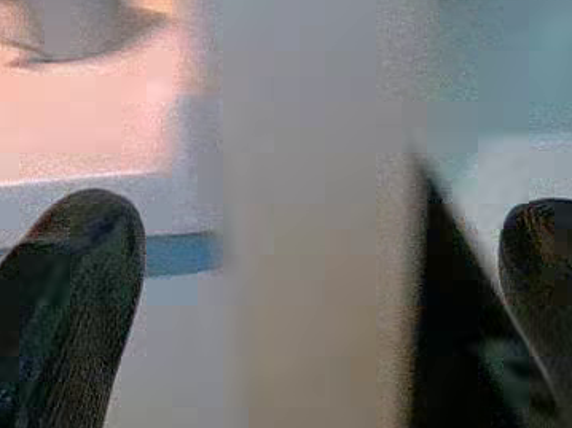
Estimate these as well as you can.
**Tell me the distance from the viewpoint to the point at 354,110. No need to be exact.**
27 cm.

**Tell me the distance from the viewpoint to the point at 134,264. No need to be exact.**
10 cm.

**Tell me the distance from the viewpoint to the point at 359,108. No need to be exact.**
27 cm.

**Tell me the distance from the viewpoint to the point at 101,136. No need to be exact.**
31 cm.

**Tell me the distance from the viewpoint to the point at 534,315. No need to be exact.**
10 cm.

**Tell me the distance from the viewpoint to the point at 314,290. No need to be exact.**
33 cm.

